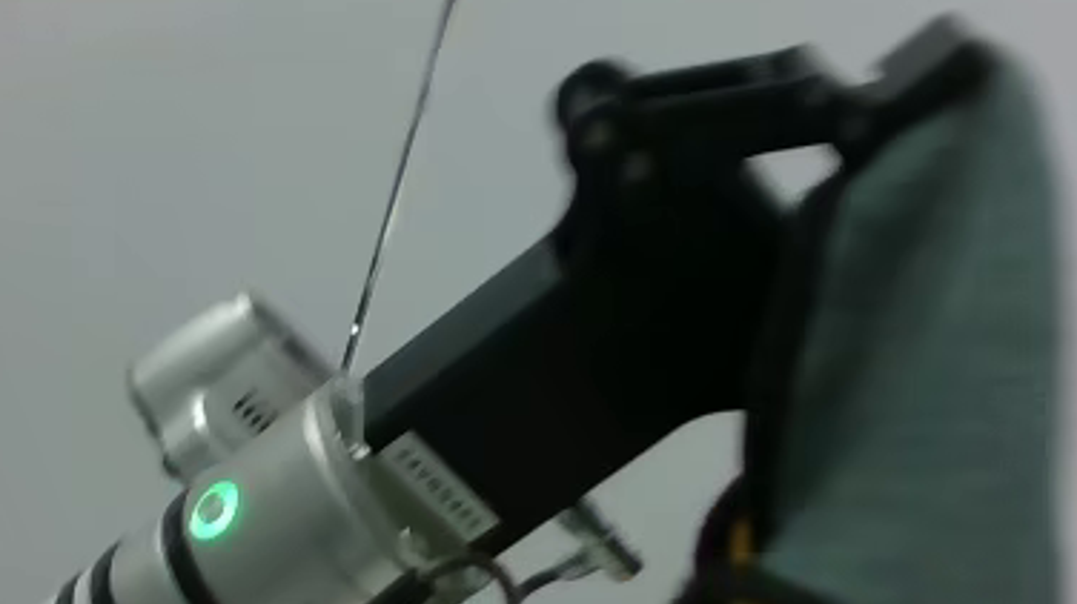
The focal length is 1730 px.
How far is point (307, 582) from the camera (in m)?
0.353
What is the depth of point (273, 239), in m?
0.737
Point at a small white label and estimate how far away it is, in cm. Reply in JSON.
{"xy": [411, 456], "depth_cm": 34.4}
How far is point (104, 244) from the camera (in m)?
0.724
